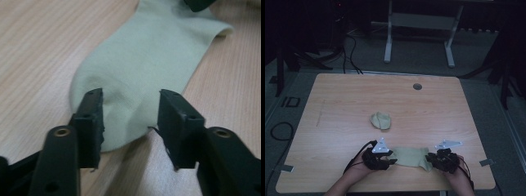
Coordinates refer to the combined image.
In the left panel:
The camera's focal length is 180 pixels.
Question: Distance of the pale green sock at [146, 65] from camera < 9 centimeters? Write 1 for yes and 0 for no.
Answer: 0

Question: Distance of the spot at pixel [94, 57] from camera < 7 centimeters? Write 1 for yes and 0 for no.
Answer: 0

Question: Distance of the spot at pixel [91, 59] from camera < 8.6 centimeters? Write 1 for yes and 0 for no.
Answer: 0

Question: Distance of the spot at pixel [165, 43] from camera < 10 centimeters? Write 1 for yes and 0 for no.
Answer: 0

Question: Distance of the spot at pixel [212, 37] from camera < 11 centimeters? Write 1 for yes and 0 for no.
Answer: 0

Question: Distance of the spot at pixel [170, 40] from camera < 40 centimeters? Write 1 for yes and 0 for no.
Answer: 1

